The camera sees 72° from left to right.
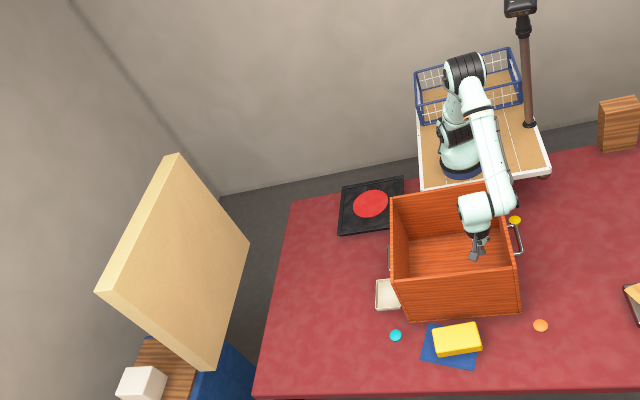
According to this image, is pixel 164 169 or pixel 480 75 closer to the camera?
pixel 480 75

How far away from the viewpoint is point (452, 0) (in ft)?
8.065

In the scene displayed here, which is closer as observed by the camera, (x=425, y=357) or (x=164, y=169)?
(x=425, y=357)

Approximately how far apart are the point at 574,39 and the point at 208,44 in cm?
219.7

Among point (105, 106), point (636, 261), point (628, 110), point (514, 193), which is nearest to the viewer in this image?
point (514, 193)

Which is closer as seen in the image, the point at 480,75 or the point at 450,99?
the point at 480,75

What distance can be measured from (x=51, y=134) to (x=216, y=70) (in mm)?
1073

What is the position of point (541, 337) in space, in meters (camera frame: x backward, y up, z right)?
(-1.418, -0.442, 0.711)

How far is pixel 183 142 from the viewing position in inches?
136.74

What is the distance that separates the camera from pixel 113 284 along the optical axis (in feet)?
4.544

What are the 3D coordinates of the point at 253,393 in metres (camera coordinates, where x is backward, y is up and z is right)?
(-1.660, -0.727, -0.250)

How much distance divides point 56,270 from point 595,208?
8.303 ft

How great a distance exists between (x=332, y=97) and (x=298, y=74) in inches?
11.02

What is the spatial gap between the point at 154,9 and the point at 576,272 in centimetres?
263.3

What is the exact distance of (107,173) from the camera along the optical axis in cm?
275.6

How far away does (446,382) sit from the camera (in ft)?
4.700

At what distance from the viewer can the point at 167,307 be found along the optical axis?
5.211ft

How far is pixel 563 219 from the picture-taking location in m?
1.671

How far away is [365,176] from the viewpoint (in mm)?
3376

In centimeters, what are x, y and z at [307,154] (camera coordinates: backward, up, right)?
(-342.1, 35.3, -9.7)

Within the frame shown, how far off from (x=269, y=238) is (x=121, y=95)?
1.422 metres

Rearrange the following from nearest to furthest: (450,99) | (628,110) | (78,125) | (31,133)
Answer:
(450,99) → (628,110) → (31,133) → (78,125)

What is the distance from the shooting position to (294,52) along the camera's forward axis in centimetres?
279.8
